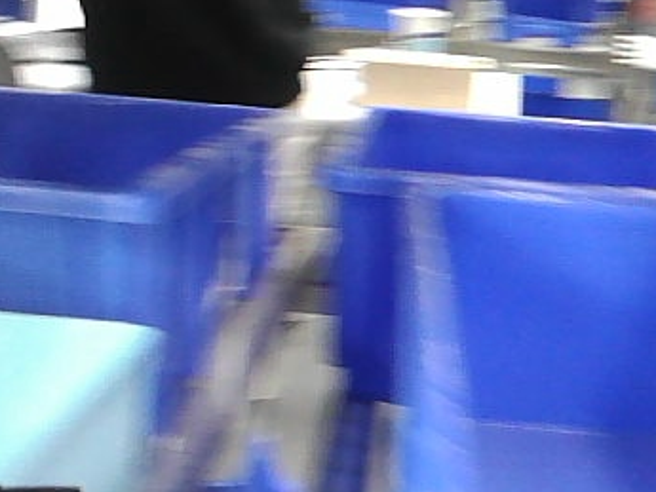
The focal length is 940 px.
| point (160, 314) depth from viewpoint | 54.0 cm |
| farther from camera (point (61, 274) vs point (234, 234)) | point (234, 234) |
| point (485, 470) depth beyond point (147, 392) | 9.0 cm |
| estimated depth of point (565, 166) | 90.8 cm |
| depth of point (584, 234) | 58.8 cm |
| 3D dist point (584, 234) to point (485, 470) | 16.4 cm |
